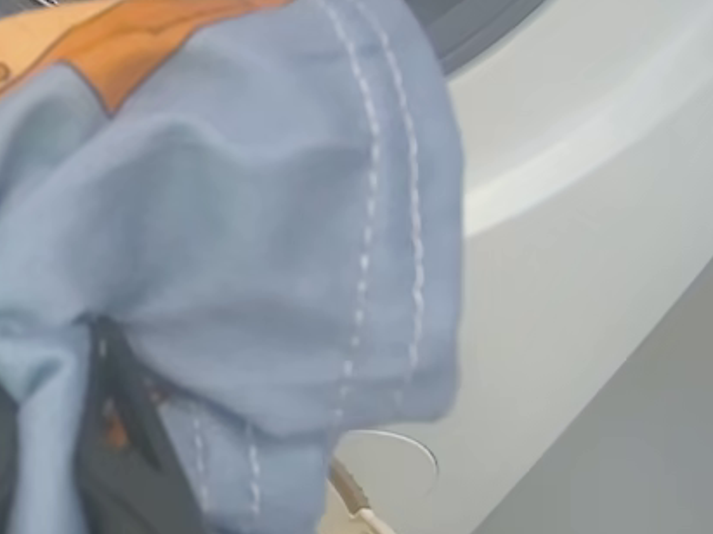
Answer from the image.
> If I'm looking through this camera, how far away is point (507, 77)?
~15.9 inches
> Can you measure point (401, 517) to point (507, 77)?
~12.6 inches
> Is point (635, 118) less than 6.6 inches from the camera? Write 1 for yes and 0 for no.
0
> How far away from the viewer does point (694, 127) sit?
~16.5 inches
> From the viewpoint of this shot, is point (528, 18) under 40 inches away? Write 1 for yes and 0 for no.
1
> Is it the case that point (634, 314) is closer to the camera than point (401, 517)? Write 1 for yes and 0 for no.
1
